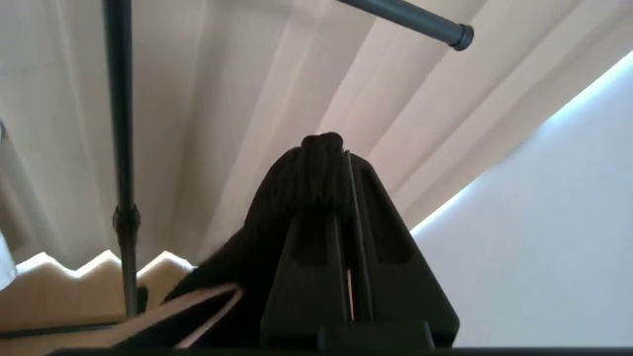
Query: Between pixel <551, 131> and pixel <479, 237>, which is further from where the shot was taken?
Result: pixel <479, 237>
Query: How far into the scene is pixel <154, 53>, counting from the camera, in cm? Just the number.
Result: 55.8
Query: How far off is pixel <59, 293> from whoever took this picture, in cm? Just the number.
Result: 101.3
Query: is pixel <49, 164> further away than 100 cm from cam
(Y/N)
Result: N.
